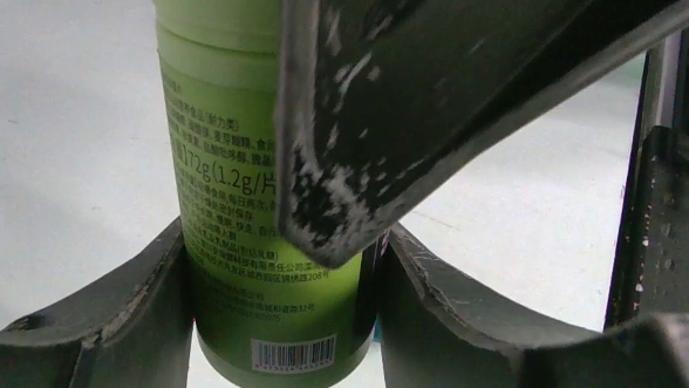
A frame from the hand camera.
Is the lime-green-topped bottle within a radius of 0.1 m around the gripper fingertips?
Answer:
Yes.
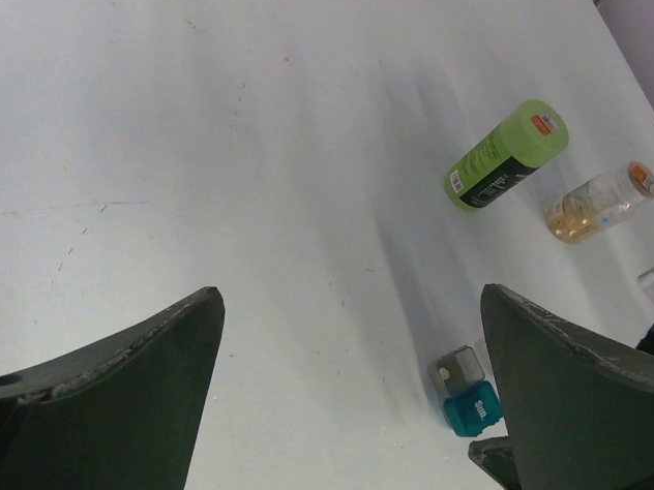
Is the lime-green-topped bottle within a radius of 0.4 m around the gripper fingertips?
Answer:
Yes.
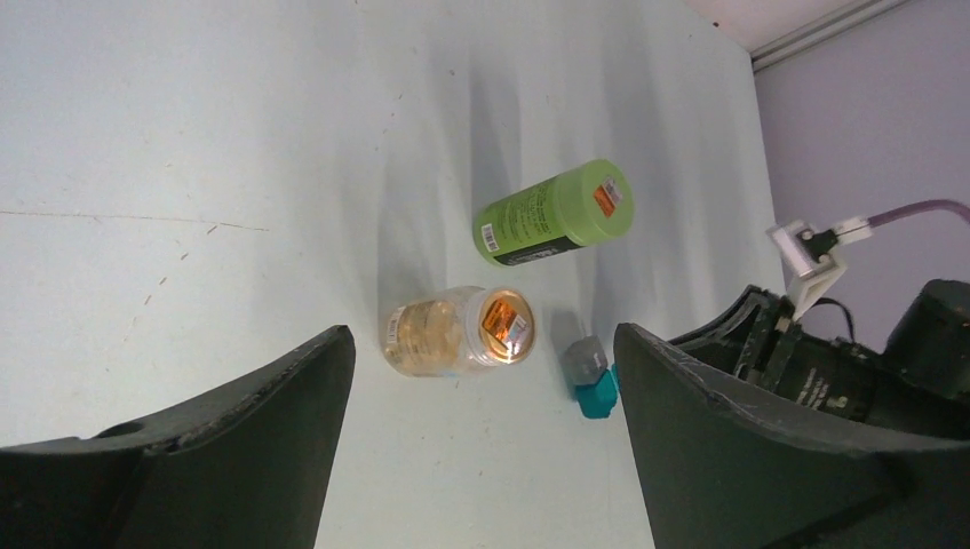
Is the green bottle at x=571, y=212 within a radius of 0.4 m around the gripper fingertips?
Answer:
Yes.
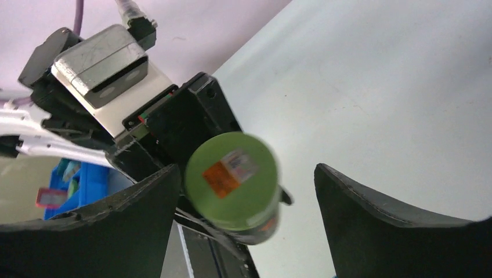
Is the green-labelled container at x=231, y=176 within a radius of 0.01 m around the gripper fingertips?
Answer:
No.
